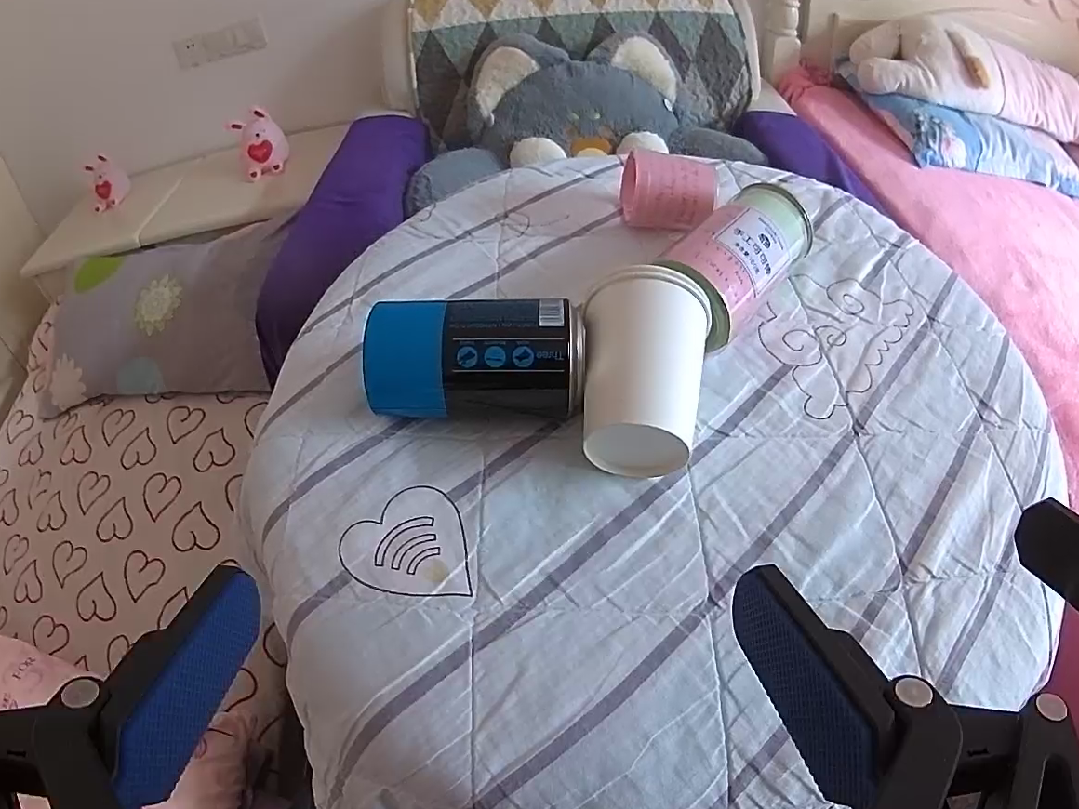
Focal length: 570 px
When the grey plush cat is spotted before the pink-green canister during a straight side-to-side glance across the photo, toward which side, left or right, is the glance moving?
right
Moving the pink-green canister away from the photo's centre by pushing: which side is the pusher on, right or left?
left
